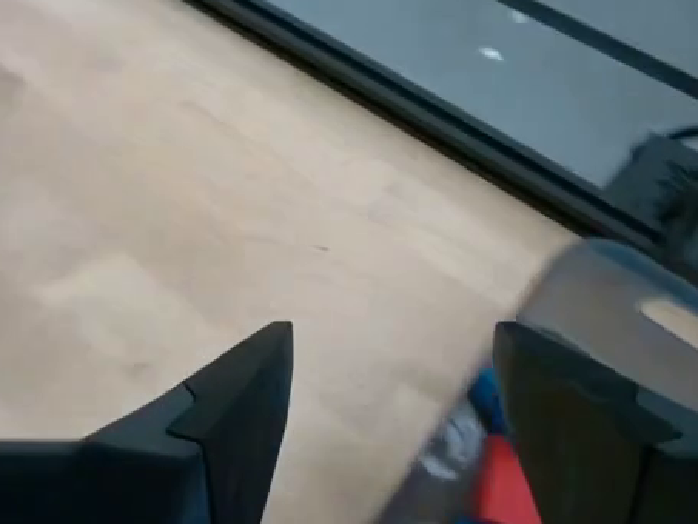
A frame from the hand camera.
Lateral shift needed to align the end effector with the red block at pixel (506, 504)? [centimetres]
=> 5.8 right
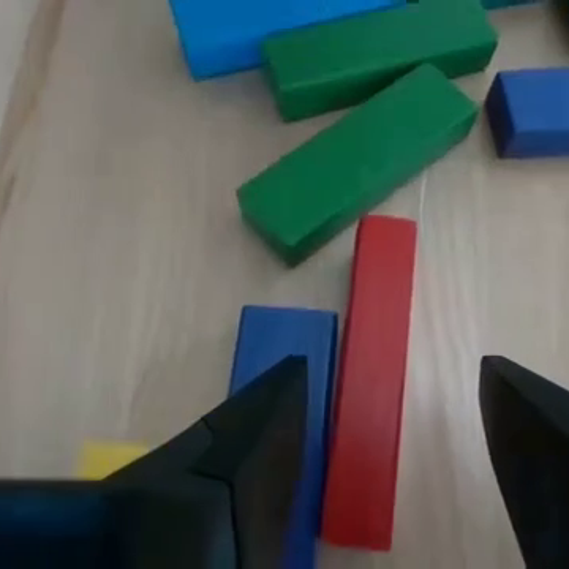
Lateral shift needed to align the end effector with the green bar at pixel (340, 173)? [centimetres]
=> 1.2 left
